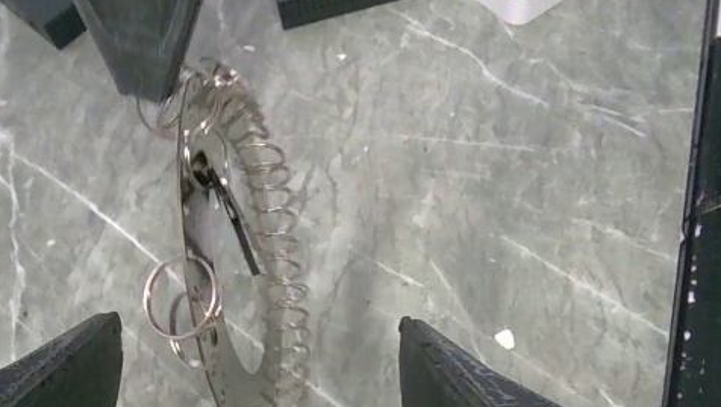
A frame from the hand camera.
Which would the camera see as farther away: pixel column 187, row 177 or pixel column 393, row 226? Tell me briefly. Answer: Probably pixel column 393, row 226.
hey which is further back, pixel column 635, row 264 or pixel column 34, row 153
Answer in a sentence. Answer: Pixel column 34, row 153 is further away.
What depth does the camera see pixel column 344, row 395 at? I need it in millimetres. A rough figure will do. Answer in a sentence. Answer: That's 321 mm.
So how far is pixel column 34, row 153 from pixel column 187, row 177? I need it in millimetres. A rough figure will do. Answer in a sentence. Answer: They're about 314 mm apart.
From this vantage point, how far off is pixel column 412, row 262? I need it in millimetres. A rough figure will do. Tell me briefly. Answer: Depth: 358 mm.
